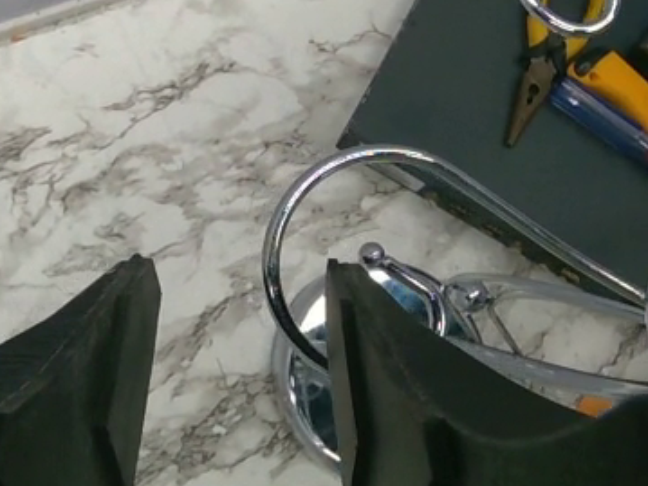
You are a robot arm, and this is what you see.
Give me the range from the camera to the spot at (136,129). approx. 49.0 centimeters
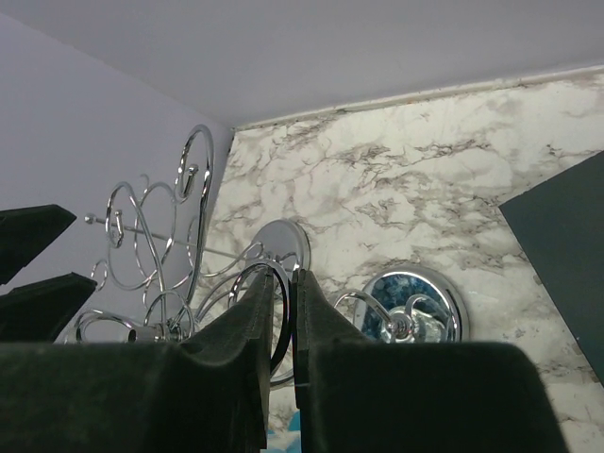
Give me the range from the camera to the spot at (411,136). approx. 53.0 centimeters
